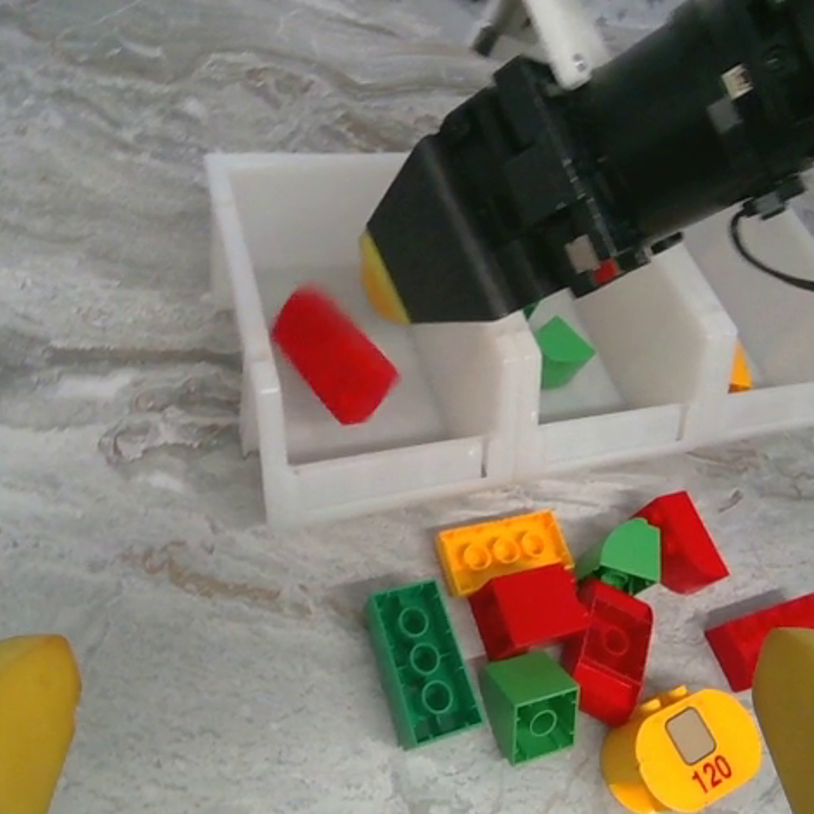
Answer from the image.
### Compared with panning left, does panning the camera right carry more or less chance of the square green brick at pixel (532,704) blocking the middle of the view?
More

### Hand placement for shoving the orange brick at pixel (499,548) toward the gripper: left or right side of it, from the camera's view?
Right

